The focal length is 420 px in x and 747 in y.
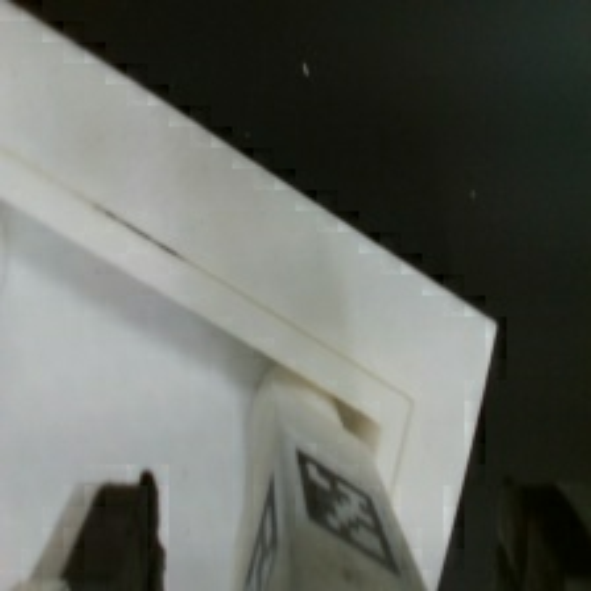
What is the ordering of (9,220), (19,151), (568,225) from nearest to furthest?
(19,151), (9,220), (568,225)

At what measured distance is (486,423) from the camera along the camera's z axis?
158 millimetres

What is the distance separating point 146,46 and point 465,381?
4.53 inches

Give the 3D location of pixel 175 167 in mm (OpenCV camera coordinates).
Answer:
(-33, -18, 110)

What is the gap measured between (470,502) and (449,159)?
0.074 metres

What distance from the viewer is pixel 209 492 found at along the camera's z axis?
0.479 feet

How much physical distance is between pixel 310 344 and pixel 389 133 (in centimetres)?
5.5

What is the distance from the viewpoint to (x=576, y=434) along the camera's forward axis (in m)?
0.162

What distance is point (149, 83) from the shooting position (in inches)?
5.30

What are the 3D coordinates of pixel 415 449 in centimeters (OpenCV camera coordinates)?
(3.4, 2.7, 12.4)

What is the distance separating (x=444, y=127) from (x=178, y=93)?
9.1 cm

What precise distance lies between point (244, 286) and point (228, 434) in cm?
4.3

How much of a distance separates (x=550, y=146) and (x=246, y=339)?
116 millimetres

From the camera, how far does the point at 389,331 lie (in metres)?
0.120

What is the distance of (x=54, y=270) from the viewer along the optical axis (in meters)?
0.135

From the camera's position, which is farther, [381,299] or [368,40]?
[368,40]

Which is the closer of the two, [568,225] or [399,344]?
[399,344]

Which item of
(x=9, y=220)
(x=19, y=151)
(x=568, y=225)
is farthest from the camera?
(x=568, y=225)

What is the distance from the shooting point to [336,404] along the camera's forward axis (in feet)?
0.410

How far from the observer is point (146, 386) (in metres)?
0.141

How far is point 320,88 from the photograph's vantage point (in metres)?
0.140

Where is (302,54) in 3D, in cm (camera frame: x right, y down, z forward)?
(0.1, -4.4, 13.8)

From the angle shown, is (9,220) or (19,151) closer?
(19,151)
